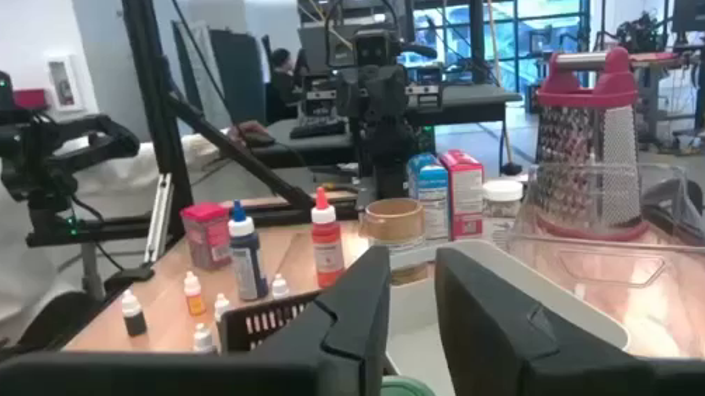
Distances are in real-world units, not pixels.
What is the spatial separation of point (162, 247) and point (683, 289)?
664mm

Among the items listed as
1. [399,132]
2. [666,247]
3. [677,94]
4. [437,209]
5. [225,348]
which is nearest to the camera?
[666,247]

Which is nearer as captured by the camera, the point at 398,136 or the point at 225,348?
the point at 225,348

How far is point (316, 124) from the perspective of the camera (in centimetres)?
128.4

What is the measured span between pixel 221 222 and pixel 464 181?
0.33m

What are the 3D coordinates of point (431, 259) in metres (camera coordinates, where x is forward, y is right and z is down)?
(0.454, 0.080, 0.061)

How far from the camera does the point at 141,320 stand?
1.624 ft

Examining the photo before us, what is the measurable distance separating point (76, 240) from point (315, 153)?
555mm

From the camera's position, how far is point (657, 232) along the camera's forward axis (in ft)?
1.92

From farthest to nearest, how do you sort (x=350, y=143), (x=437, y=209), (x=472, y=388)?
1. (x=350, y=143)
2. (x=437, y=209)
3. (x=472, y=388)

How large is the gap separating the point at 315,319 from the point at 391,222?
364 mm

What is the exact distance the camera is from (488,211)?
50.0 centimetres

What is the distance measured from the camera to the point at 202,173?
0.90 meters

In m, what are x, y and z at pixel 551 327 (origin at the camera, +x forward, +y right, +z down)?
(0.065, 0.029, 0.019)

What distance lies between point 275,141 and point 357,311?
1167 millimetres

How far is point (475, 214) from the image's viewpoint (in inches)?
21.31

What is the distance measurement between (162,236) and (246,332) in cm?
38.0

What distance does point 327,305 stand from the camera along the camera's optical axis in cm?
7.5

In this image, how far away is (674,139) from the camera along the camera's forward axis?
12.716 ft

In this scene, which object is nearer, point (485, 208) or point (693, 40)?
point (485, 208)

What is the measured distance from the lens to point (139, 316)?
49.3 centimetres

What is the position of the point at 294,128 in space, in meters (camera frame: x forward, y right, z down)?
(1.297, -0.163, -0.197)

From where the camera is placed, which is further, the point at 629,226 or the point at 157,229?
the point at 157,229
